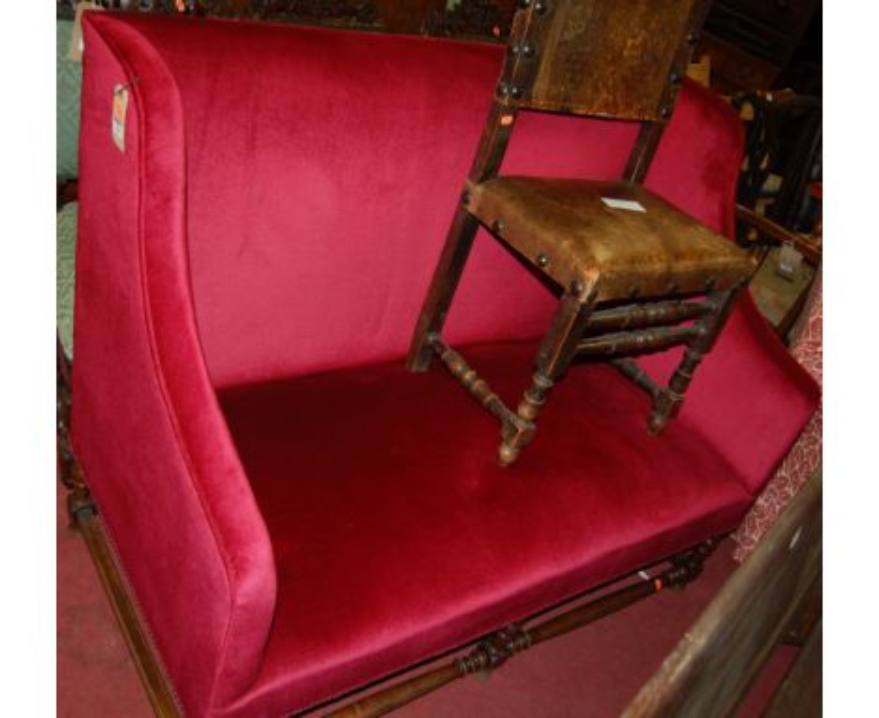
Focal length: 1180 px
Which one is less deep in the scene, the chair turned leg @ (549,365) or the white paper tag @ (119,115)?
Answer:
The white paper tag.
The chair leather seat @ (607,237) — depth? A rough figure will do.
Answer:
About 2.2 m.
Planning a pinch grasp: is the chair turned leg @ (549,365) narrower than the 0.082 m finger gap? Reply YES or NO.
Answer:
YES.
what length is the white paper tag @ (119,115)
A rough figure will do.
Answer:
About 0.1 m.
